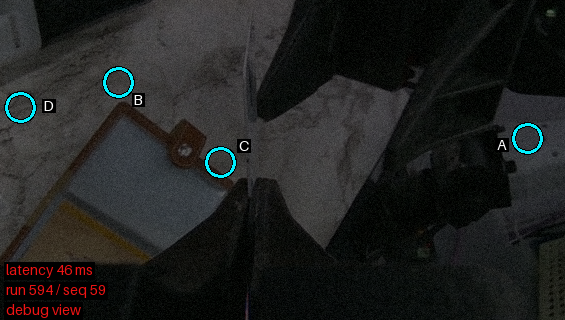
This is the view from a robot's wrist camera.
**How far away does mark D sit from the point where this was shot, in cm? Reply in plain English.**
The camera is separated from mark D by 28.3 centimeters.

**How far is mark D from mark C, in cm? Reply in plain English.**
Taking depth into account, mark D and mark C are 16.0 centimeters apart.

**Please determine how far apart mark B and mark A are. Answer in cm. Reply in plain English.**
Mark B and mark A sit about 37.4 centimeters from each other.

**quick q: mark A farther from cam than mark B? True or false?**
true

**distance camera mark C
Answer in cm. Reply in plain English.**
The distance from the camera to mark C is 38.6 centimeters.

